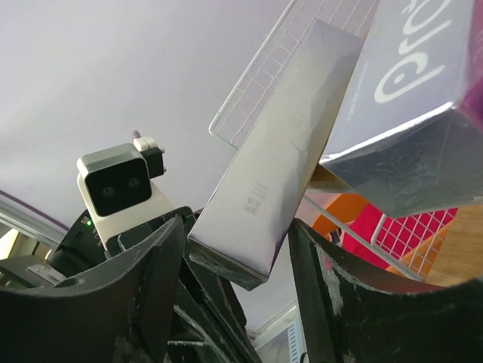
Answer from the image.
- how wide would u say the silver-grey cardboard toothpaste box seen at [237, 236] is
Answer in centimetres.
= 3.4
